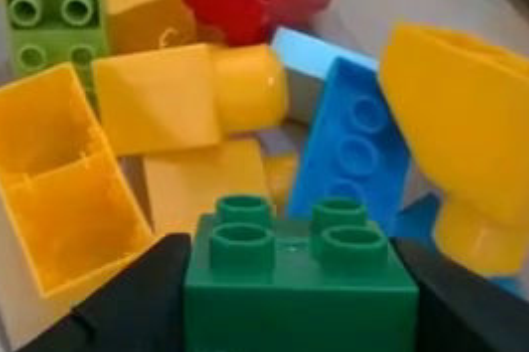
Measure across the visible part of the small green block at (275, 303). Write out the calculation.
Physical span ≈ 3.1 cm
Endpoints: (183, 300), (415, 309)
Span in pixels = √((415 − 183)² + (309 − 300)²) = 232 px
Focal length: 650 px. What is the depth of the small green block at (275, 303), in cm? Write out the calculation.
Distance = focal length × physical span ÷ span in pixels = 650 × 3.1 ÷ 232 = 8.7 cm
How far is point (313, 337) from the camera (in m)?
0.086
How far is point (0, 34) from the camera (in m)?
0.269
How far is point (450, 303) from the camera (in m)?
0.080
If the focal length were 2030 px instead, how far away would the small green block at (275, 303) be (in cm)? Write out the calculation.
Distance = focal length × physical span ÷ span in pixels = 2030 × 3.1 ÷ 232 = 27.1 cm
